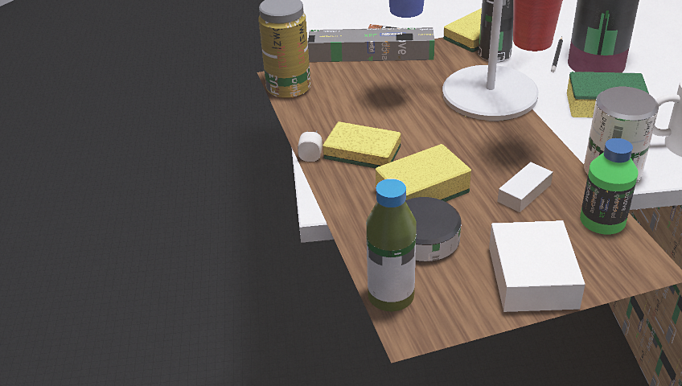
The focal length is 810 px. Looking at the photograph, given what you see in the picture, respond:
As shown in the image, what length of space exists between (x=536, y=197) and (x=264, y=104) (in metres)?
2.009

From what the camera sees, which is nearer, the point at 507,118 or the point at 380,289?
the point at 380,289

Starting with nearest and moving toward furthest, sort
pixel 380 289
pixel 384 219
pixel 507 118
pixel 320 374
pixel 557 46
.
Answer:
pixel 384 219, pixel 380 289, pixel 507 118, pixel 557 46, pixel 320 374

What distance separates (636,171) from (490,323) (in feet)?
0.826

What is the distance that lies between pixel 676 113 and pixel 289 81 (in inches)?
21.34

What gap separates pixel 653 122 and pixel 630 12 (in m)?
0.271

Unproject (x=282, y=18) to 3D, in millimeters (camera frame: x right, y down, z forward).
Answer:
(-83, -248, 1143)

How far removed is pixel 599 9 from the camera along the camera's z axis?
117.5 cm

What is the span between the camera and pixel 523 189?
100.4 cm

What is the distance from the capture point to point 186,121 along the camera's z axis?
2.863 metres

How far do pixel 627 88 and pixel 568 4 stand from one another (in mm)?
476

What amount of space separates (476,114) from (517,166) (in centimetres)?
12.1

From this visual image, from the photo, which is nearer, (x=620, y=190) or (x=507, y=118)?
(x=620, y=190)

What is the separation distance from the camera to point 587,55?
1.227m

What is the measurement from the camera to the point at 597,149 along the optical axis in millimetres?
1014

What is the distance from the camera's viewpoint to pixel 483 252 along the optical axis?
951mm

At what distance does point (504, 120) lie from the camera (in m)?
1.160

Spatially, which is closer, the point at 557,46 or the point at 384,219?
the point at 384,219

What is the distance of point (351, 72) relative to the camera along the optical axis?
128.3cm

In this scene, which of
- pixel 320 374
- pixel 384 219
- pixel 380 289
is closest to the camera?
pixel 384 219

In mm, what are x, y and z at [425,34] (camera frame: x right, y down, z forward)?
(135, -254, 1295)

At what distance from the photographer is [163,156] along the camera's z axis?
8.875 ft

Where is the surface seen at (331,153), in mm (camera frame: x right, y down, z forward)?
(-13, -53, 1095)
